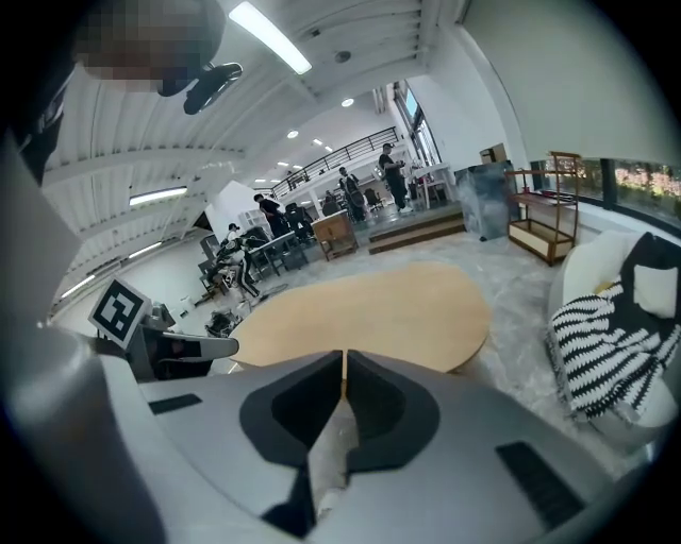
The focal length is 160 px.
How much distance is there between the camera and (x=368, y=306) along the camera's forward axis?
1.594 ft

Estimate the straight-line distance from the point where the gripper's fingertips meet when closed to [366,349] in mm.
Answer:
267

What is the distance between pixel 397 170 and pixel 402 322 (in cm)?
345.2

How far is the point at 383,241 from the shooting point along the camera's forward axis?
2413 millimetres

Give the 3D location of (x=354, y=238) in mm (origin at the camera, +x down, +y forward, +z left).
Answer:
(-633, 2897, -201)

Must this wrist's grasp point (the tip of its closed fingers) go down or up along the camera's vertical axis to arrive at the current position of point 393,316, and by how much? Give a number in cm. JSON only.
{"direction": "down", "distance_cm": 6.0}

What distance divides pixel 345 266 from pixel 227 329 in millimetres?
1730

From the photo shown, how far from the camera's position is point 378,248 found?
229.8 cm

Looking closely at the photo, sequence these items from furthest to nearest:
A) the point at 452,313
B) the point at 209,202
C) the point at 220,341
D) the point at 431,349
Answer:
the point at 209,202 → the point at 452,313 → the point at 431,349 → the point at 220,341

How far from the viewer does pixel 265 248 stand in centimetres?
317.0

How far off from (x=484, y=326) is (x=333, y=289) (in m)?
0.545

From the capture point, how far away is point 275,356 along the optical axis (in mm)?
420

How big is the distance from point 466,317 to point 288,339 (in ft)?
1.608

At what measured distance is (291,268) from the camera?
361.8 cm

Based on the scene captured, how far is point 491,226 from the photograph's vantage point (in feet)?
4.269

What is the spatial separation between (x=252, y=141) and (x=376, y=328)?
3896 mm

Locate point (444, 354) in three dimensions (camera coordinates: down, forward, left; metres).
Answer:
(0.150, 0.251, -0.185)

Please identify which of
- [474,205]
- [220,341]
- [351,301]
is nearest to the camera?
[220,341]

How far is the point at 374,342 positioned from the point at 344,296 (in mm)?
265

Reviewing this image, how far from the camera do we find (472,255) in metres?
1.280

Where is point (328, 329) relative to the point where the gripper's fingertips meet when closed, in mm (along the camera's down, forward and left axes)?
(113, 347, 38)

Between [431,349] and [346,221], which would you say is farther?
[346,221]

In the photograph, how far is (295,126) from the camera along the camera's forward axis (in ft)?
7.555

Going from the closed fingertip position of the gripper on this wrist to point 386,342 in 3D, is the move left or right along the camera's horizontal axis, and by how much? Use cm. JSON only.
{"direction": "right", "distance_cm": 10.2}

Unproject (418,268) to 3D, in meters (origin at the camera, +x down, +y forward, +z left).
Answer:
(-0.018, 0.571, -0.280)

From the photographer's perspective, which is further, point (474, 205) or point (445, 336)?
point (474, 205)
